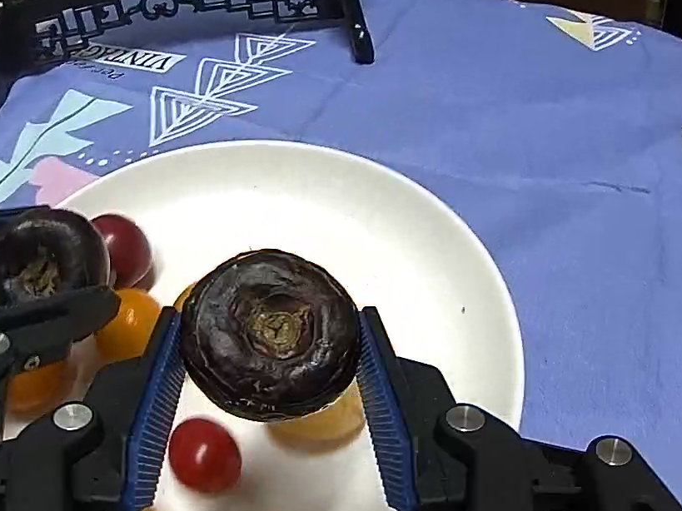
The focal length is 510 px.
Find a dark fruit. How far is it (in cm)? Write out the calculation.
Position in the image: (270, 329)
Endpoints: (181, 335), (358, 335)
Apparent size = 358 - 181 = 177 px
Physical size ≈ 3.9 cm
Distance = focal length * physical size / apparent size = 510 * 3.9 / 177 = 11.2 cm
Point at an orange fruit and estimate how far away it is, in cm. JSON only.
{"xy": [126, 336], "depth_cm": 20.2}
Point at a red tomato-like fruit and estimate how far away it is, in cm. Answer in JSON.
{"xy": [206, 456], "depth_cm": 16.5}
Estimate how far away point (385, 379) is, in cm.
8.8
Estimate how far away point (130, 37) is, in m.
0.500
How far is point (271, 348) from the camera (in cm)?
10.6
